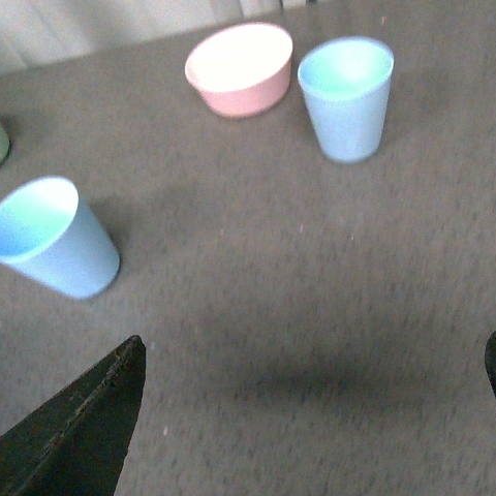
[request] Quick check: fingertips to the cup near (x=67, y=262), along the approach axis, how far?
[A] 25.9 cm
[B] 18.0 cm
[reply] B
[request] From the wrist camera, does the cup near (x=67, y=262) show up left or right of the gripper?
[A] right
[B] left
[reply] B
